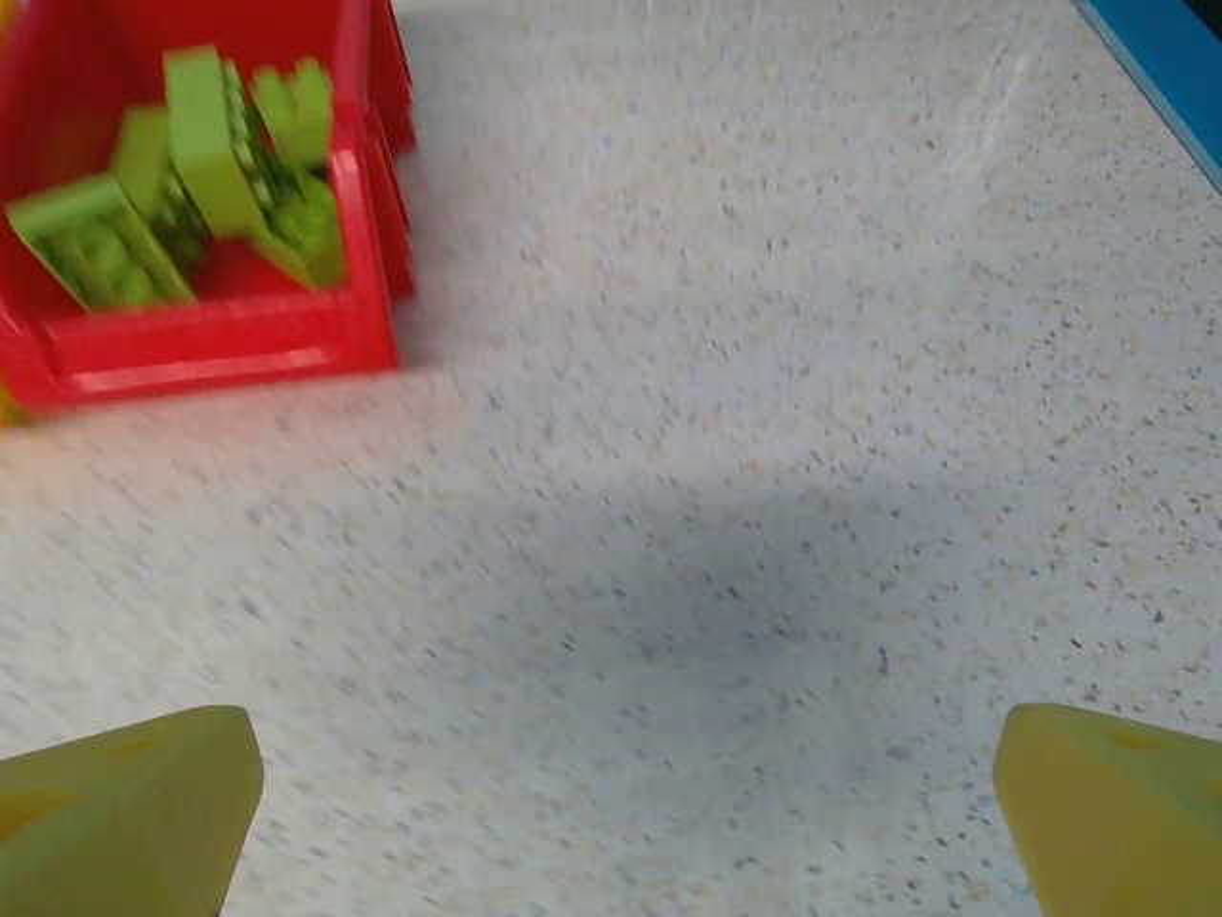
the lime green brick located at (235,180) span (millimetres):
73
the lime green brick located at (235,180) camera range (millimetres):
256
